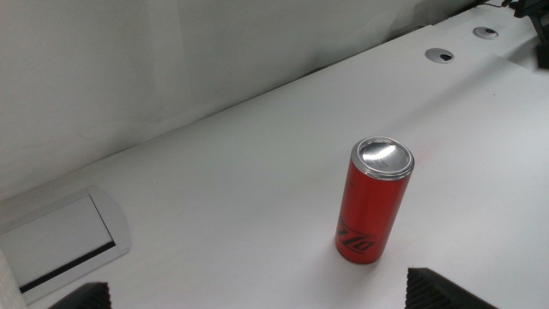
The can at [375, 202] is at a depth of 0.332 m.
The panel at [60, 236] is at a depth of 0.448 m.
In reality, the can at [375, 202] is 0.049 m wide.
